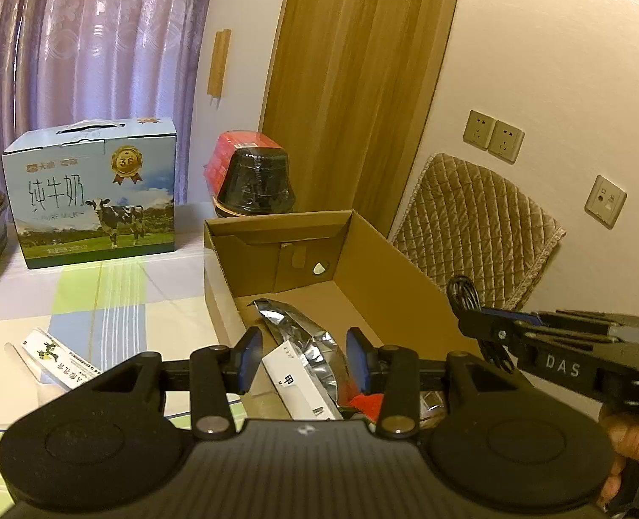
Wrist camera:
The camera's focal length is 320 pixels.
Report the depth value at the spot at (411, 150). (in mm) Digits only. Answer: 875
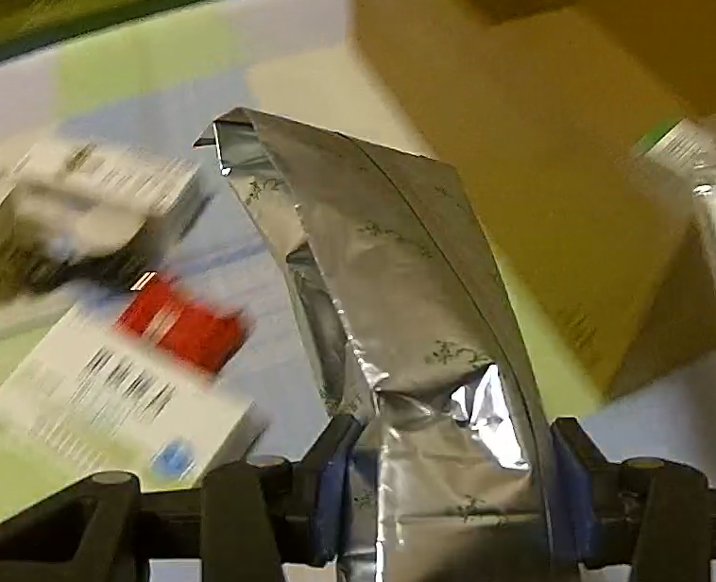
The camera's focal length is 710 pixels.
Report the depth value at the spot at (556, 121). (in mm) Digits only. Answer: 284
